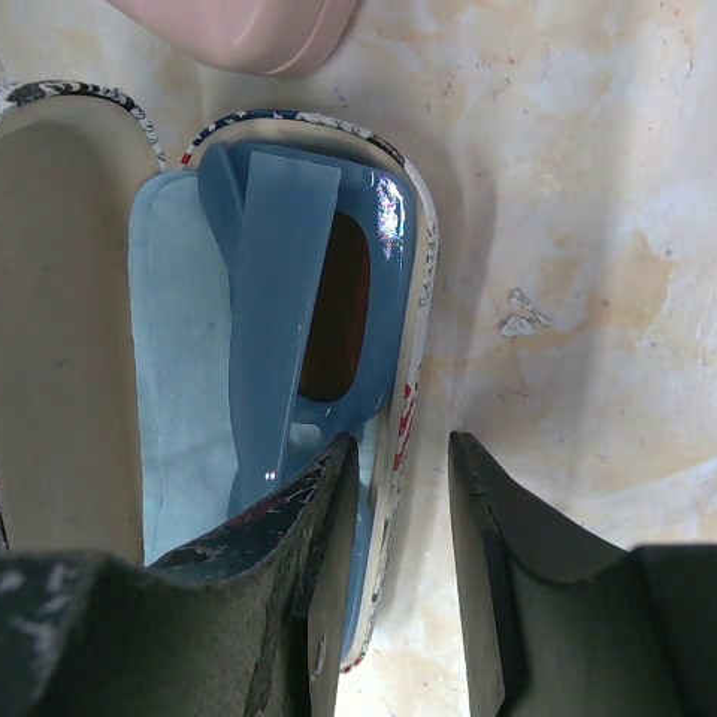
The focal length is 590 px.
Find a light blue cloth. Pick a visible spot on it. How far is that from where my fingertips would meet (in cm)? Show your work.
Where the fingertips would meet: pixel (406, 443), depth ≈ 14.9 cm
Light blue cloth: pixel (177, 268), depth ≈ 11.9 cm
Forward = object depth - fingertip depth = 11.9 - 14.9 = -3.0 cm
Right of the fingertips ≈ -4.6 cm
Down from the fingertips ≈ -4.0 cm
Straight-line distance = sqrt(forward^2 + right^2 + down^2) = sqrt((-3.0)^2 + (-4.6)^2 + (-4.0)^2) = 6.8 cm
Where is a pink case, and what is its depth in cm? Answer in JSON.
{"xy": [239, 36], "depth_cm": 10.4}
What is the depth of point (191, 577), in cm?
6.6
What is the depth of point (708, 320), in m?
0.122
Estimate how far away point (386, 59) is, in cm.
12.4
